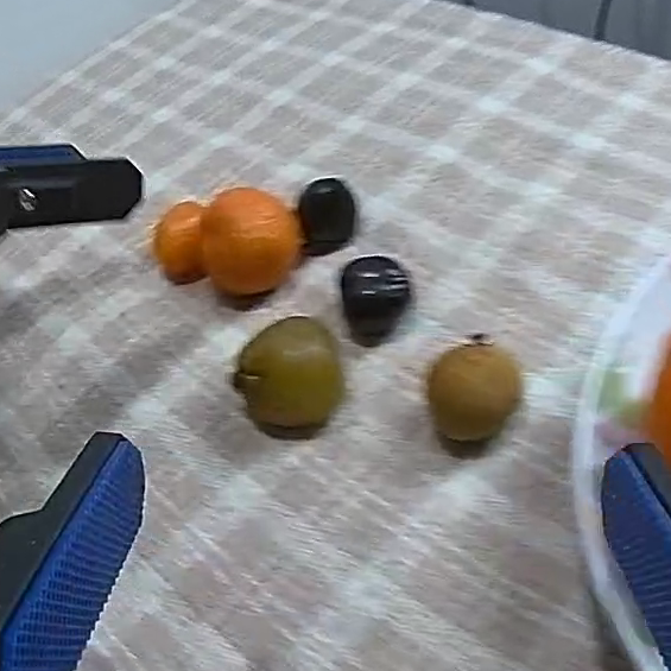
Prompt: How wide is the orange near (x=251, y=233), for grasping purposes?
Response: 3.5 centimeters.

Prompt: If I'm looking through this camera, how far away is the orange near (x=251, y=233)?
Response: 24.6 centimeters.

